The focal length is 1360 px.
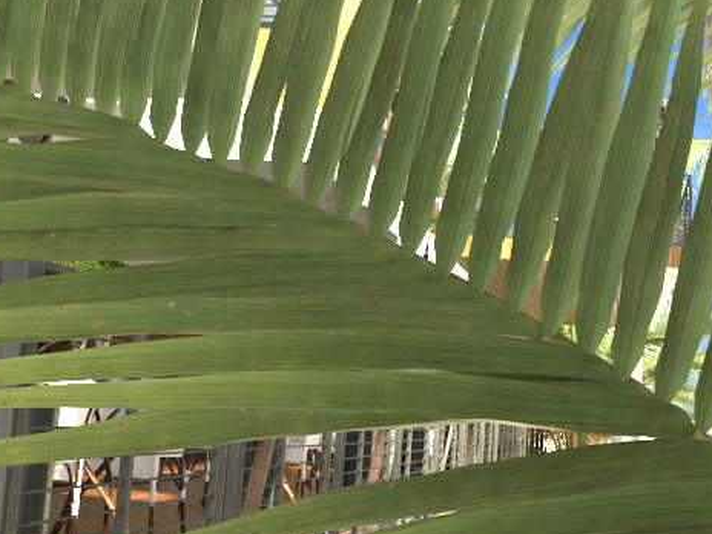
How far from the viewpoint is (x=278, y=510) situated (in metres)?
0.40

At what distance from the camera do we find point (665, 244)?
1.89ft

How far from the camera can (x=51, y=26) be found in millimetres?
689

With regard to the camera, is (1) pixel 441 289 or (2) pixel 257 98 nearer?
(1) pixel 441 289

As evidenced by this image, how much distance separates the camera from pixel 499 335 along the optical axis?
0.52m

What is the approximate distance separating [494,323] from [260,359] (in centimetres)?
14

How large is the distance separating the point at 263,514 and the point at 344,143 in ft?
0.84

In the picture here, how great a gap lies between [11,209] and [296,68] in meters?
0.21

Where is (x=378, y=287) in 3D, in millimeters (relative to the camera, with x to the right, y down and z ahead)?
(8, 8, 518)

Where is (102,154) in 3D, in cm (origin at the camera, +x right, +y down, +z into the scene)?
(-10, -4, 54)

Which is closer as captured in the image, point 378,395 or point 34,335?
point 378,395

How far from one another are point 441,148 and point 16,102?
7.5 inches

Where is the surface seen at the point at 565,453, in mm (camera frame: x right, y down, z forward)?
(70, 62, 459)

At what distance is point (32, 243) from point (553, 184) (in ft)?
0.78

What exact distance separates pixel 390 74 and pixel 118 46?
138 mm

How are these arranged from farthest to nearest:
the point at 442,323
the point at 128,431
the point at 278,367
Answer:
the point at 442,323, the point at 278,367, the point at 128,431

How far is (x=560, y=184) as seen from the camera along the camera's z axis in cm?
59

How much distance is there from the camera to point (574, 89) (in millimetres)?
644

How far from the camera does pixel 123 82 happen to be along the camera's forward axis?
657 mm

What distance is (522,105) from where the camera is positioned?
2.03 feet

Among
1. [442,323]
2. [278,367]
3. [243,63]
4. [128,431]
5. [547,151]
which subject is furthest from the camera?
[243,63]

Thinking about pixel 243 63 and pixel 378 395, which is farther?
pixel 243 63

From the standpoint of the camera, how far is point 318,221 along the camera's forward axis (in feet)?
1.87
